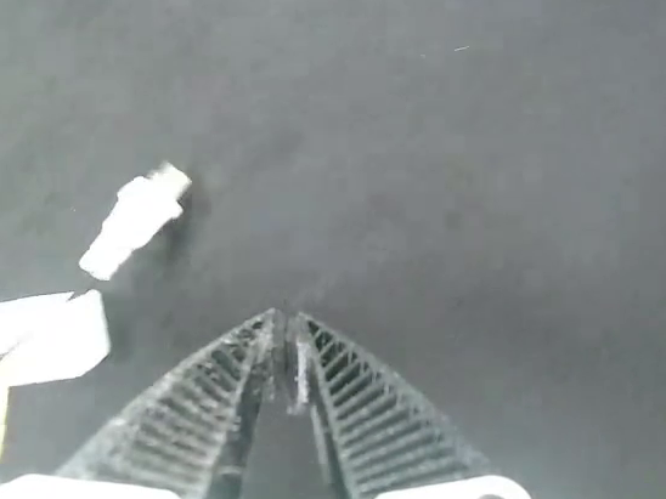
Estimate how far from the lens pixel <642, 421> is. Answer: 9.6 in
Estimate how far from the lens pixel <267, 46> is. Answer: 8.8 in
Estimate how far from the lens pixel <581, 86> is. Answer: 8.9 in
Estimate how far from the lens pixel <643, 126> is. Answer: 9.0 in
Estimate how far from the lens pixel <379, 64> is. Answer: 8.9 in
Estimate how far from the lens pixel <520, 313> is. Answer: 9.3 in
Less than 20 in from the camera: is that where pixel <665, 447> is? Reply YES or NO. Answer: YES
